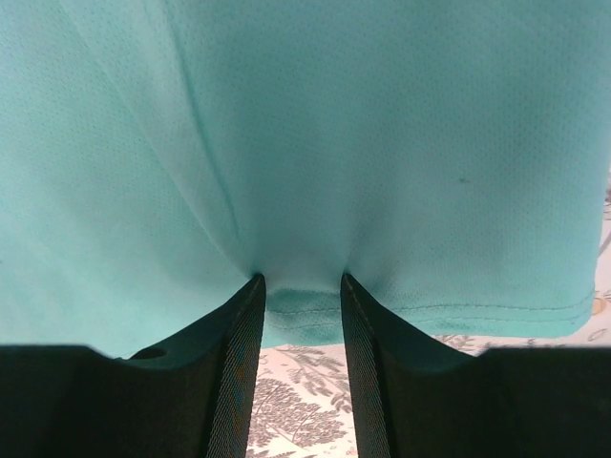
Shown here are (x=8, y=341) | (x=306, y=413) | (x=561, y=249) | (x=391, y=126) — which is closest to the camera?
(x=391, y=126)

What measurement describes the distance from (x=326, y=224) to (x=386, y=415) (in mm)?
76

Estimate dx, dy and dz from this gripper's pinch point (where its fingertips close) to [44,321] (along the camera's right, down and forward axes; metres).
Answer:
(-0.122, 0.023, 0.026)

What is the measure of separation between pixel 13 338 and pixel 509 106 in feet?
0.766

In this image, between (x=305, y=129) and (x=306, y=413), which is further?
(x=306, y=413)

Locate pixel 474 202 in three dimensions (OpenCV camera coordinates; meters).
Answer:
(0.054, -0.010, 0.120)

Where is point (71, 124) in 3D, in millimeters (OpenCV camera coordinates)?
(-70, -32, 111)

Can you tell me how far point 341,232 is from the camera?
0.133 metres

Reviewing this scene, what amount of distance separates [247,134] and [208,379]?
0.072 m

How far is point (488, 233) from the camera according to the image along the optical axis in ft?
0.416

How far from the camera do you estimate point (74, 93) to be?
0.104 meters

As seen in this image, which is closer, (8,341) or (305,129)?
(305,129)

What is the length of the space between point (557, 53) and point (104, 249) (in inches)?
6.23

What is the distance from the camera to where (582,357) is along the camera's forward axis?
0.033 m

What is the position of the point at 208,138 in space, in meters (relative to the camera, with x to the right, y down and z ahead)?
(-0.029, -0.028, 0.113)

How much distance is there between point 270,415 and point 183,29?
23.0cm

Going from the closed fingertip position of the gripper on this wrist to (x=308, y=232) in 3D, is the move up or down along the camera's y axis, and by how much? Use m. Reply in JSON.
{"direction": "up", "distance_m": 0.019}

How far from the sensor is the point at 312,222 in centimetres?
13.1

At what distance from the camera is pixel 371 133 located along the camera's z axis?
109 mm

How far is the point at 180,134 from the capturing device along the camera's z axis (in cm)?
11.1

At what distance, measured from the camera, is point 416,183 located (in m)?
0.118

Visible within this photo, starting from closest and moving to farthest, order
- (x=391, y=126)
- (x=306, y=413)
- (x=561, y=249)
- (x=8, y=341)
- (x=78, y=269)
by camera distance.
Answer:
(x=391, y=126)
(x=561, y=249)
(x=78, y=269)
(x=8, y=341)
(x=306, y=413)

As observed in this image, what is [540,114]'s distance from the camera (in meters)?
0.100

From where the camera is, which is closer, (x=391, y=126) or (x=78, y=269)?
(x=391, y=126)

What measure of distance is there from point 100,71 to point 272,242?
0.245 ft

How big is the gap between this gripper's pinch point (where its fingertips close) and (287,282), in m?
0.006

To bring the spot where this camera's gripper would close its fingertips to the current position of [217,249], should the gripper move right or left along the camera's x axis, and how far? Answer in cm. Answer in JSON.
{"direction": "left", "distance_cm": 3.2}
